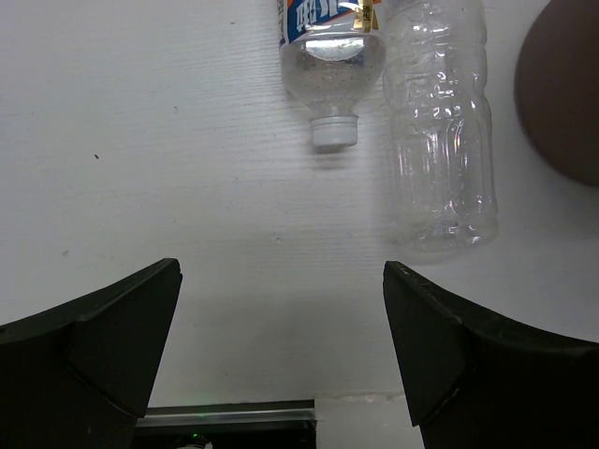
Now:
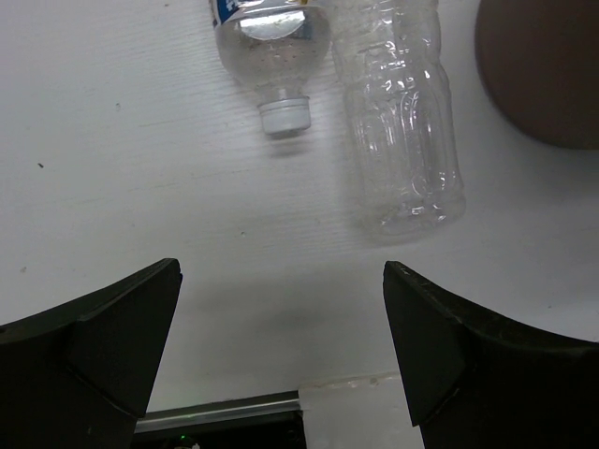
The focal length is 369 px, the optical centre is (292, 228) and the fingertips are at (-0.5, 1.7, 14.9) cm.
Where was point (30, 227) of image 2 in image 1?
[77, 214]
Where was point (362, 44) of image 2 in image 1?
[414, 73]
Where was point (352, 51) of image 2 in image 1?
[402, 79]
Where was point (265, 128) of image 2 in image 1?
[314, 141]
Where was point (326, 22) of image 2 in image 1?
[383, 50]
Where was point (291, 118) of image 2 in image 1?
[340, 133]
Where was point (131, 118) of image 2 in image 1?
[186, 121]
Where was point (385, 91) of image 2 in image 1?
[432, 116]
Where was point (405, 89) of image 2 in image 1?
[451, 116]
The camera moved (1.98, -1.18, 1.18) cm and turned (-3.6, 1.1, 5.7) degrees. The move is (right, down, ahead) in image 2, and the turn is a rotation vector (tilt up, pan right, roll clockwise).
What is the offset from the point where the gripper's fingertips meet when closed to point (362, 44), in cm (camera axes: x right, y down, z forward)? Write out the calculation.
Match in image 1: (414, 73)
Lens distortion: small
With the camera's turn undone = (414, 73) rotated by (3.6, -1.1, -5.7) degrees = (392, 35)
Disparity in x = 392 - 362 = 30 px
Pixels from centre = 392 - 292 = 100 px
Depth = (focal length * move right - pixels from centre * move ahead) / disparity = (369 * 1.98 - 100 * 1.18) / 30 = (730.62 - 118) / 30 = 612.62 / 30 = 20.4 cm
Right of the camera = (x - centre x) * depth / focal length = (362 - 292) * 20.4 / 369 = 3.9 cm
Down from the camera = (y - centre y) * depth / focal length = (44 - 228) * 20.4 / 369 = -10.2 cm
Offset = (right, down, depth) - fingertips = (3.9, -10.2, 20.4) - (-0.5, 1.7, 14.9) = (4.4, -11.9, 5.5) cm
If I closed now, would that point be between the fingertips? no
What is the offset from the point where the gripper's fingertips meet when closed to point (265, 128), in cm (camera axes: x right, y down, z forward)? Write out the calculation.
Match in image 1: (314, 141)
Lens distortion: small
With the camera's turn undone = (314, 141) rotated by (3.6, -1.1, -5.7) degrees = (297, 115)
Disparity in x = 297 - 265 = 32 px
Pixels from centre = 297 - 292 = 5 px
Depth = (focal length * move right - pixels from centre * move ahead) / disparity = (369 * 1.98 - 5 * 1.18) / 32 = (730.62 - 5.9) / 32 = 724.72 / 32 = 22.6 cm
Right of the camera = (x - centre x) * depth / focal length = (265 - 292) * 22.6 / 369 = -1.7 cm
Down from the camera = (y - centre y) * depth / focal length = (128 - 228) * 22.6 / 369 = -6.1 cm
Offset = (right, down, depth) - fingertips = (-1.7, -6.1, 22.6) - (-0.5, 1.7, 14.9) = (-1.2, -7.8, 7.7) cm
If I closed now, would that point be between the fingertips? no
